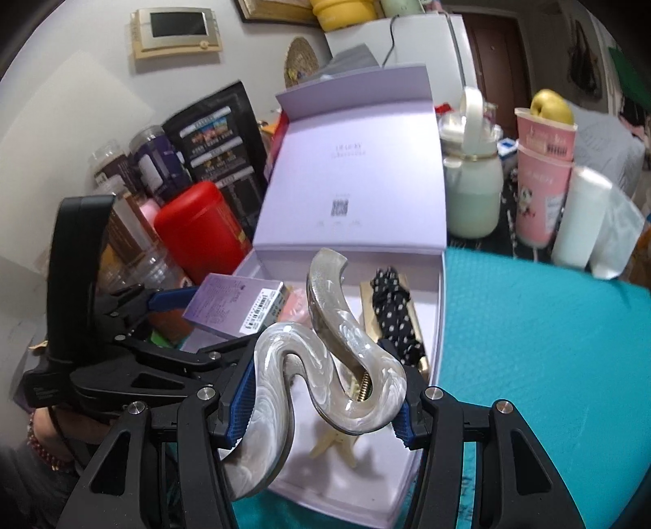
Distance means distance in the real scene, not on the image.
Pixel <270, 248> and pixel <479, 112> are 11in apart.
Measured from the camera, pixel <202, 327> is 7in away.
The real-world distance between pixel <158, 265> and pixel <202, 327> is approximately 5in.
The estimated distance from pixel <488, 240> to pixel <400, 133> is 7in.
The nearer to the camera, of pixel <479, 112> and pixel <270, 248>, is pixel <479, 112>.
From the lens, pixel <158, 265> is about 10in away.
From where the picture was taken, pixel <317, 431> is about 7in away.
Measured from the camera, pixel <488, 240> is 11in away.
